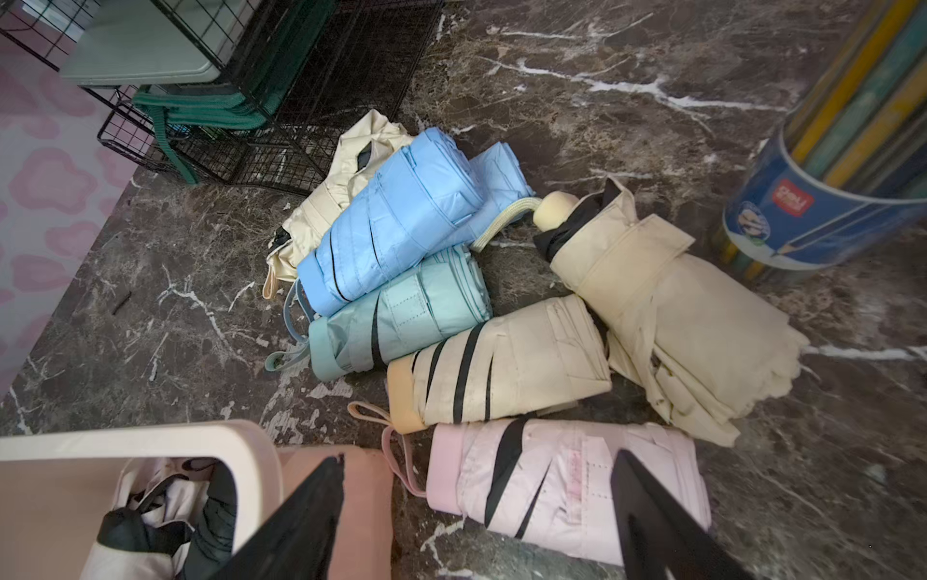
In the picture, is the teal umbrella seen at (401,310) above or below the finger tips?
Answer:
above
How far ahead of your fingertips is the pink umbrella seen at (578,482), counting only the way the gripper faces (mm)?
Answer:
54
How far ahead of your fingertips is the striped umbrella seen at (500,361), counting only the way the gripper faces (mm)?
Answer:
108
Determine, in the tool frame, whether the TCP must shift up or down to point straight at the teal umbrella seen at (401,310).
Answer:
down
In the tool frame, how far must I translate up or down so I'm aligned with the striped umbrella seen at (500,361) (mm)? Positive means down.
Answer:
44
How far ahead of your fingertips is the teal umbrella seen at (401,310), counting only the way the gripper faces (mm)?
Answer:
154
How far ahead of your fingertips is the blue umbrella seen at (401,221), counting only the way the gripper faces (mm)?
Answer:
168
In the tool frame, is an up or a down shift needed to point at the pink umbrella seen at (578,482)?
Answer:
down
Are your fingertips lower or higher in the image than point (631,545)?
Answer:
higher
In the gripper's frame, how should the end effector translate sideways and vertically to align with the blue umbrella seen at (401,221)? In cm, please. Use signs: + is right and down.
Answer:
-4.8, -2.6
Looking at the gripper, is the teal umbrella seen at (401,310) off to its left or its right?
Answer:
left
